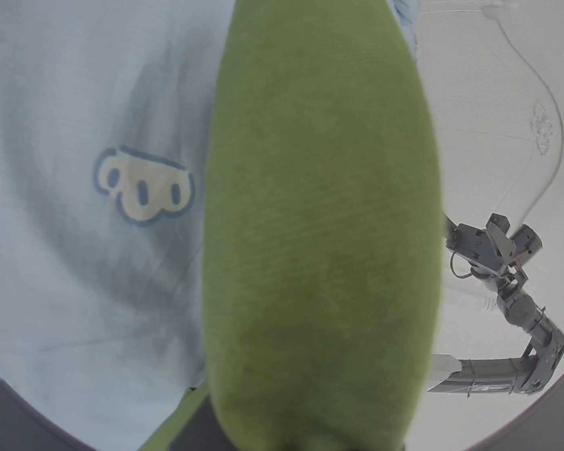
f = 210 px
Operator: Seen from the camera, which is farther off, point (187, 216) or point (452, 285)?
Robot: point (452, 285)
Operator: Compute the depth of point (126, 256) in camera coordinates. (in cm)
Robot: approx. 9.3 cm
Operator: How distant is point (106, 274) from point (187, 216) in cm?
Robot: approx. 5.4 cm
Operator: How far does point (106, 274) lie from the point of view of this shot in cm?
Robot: approx. 8.6 cm
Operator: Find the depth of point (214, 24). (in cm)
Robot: approx. 9.1 cm
